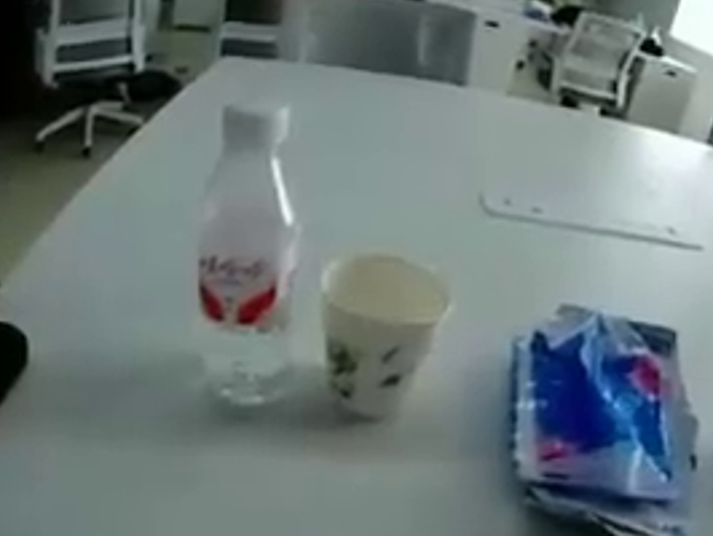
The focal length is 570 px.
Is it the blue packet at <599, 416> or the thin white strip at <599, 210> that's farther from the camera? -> the thin white strip
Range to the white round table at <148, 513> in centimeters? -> roughly 26.1 centimetres
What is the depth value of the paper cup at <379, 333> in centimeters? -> roughly 29.2 centimetres
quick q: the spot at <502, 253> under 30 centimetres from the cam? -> no
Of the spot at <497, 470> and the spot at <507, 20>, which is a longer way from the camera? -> the spot at <507, 20>
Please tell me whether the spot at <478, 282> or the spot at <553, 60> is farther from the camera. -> the spot at <553, 60>
